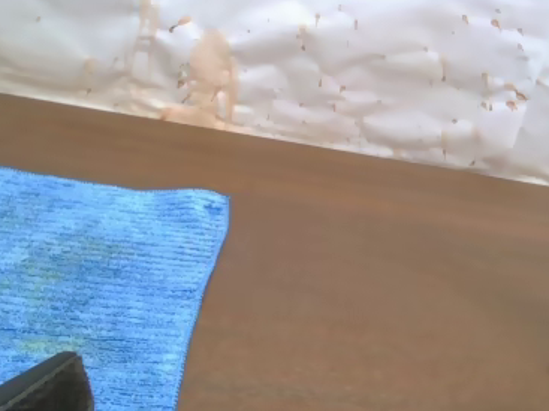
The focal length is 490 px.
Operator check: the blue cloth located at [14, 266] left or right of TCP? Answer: Left, as far as I can tell.
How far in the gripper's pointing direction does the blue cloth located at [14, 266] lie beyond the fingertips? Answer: The blue cloth located at [14, 266] is 8 inches ahead.
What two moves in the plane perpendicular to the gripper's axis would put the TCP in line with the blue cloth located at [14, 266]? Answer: Aligning the claw with the blue cloth located at [14, 266] in the gripper frame takes 9 inches left and 5 inches down.
